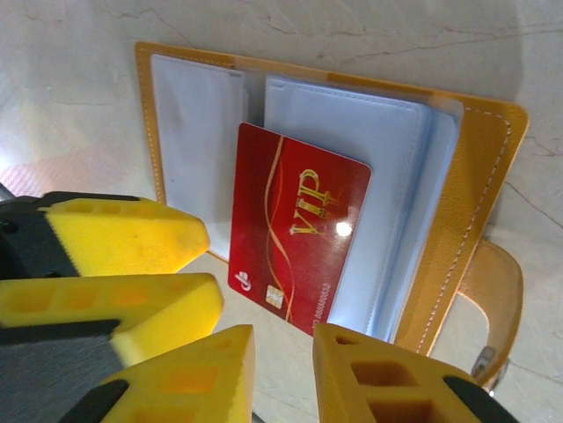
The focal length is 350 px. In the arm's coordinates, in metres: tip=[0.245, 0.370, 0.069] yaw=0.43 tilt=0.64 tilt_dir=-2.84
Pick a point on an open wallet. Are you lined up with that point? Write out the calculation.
Open wallet: pixel (462, 185)
Going straight down, the gripper lands at: (357, 269)
Error right in the image ≈ 0.028 m
Error up in the image ≈ 0.035 m
Image right, in the arm's axes = (cos(yaw), sin(yaw)) = (cos(0.43), sin(0.43)) = (0.909, 0.417)
Image up, in the arm's axes = (-sin(yaw), cos(yaw)) = (-0.417, 0.909)
Move = error right × image right + error up × image up = 0.028 × (0.909, 0.417) + 0.035 × (-0.417, 0.909) = (0.011, 0.043) m
Goal = tip + move = (0.245, 0.370) + (0.011, 0.043) = (0.256, 0.413) m
Length of the move = √(0.011² + 0.043²) = 0.044 m
Lined up (within 0.02 m)? 0.044 ≥ 0.02, so no
